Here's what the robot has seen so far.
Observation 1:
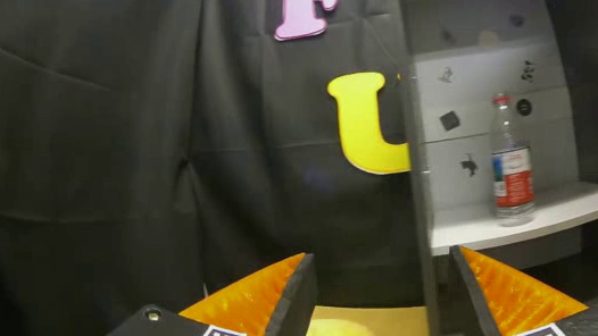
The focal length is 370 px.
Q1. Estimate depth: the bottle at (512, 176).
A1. From the lens, the bottle at (512, 176) is about 44.4 cm away.

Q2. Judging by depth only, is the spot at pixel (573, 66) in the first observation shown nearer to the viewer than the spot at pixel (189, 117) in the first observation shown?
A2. Yep

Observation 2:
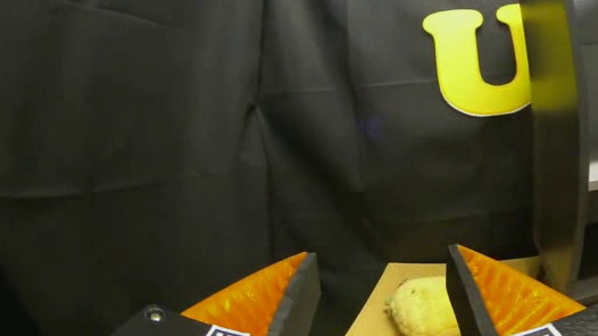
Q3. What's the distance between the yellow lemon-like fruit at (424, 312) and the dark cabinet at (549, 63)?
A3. Measured in 3D, the distance from the yellow lemon-like fruit at (424, 312) to the dark cabinet at (549, 63) is 52.1 cm.

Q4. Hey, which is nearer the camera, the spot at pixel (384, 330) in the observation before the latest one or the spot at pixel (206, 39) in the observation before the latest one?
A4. In the comparison between the spot at pixel (384, 330) in the observation before the latest one and the spot at pixel (206, 39) in the observation before the latest one, the closer to the camera is the spot at pixel (384, 330) in the observation before the latest one.

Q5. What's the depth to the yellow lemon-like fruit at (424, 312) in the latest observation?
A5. The depth of the yellow lemon-like fruit at (424, 312) in the latest observation is 55.8 cm.

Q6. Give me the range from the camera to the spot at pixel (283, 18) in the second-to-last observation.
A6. The spot at pixel (283, 18) in the second-to-last observation lies at roughly 106.7 cm from the camera.

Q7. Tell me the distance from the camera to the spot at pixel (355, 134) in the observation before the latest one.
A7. The z-distance from the camera to the spot at pixel (355, 134) in the observation before the latest one is 93.4 cm.

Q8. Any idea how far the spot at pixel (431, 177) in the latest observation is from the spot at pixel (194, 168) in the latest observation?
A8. The spot at pixel (431, 177) in the latest observation and the spot at pixel (194, 168) in the latest observation sit about 60.1 cm from each other.

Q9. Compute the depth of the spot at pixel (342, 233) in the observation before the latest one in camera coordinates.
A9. The range from the camera to the spot at pixel (342, 233) in the observation before the latest one is 95.6 cm.

